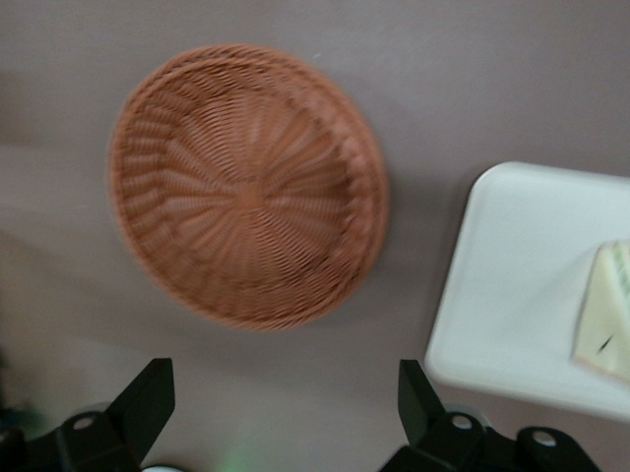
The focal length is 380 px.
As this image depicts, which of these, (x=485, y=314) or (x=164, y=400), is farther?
(x=485, y=314)

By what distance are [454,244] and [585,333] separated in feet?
0.58

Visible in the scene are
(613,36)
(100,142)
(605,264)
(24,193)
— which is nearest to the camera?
(613,36)

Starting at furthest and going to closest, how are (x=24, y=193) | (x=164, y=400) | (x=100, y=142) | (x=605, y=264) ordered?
(x=24, y=193), (x=100, y=142), (x=605, y=264), (x=164, y=400)

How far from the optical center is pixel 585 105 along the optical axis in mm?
355

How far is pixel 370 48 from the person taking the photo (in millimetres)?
369

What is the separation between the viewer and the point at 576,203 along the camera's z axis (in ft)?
1.26

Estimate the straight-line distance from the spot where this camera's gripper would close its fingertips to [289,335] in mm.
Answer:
339

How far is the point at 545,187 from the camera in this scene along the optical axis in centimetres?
38.3

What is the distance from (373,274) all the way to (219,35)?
0.30 metres

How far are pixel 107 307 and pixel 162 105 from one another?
11.97 inches

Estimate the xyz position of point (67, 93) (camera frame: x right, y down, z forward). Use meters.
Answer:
(-0.287, -0.169, 0.435)

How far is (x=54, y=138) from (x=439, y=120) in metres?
0.44

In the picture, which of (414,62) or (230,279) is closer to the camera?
(414,62)

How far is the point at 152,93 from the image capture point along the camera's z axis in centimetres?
36.4

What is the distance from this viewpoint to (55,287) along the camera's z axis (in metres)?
0.53

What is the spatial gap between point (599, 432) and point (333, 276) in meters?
0.39

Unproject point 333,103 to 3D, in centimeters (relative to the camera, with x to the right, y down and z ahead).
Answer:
(1.4, -12.2, 33.7)

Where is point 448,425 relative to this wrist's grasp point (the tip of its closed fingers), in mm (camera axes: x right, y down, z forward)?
(47, -3, -62)

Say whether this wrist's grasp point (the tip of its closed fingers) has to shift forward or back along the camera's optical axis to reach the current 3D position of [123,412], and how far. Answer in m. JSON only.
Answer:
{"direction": "back", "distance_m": 0.052}

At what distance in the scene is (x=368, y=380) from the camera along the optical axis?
0.50m

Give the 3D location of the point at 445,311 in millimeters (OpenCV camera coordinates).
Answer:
(149, 82, 444)

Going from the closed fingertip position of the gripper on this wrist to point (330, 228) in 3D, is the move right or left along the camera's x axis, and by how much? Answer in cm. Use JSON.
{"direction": "right", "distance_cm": 2.6}

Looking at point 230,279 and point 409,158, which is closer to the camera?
point 409,158

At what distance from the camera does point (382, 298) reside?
1.492 ft

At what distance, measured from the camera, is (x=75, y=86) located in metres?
0.43

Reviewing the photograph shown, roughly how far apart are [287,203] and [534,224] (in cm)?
26.1
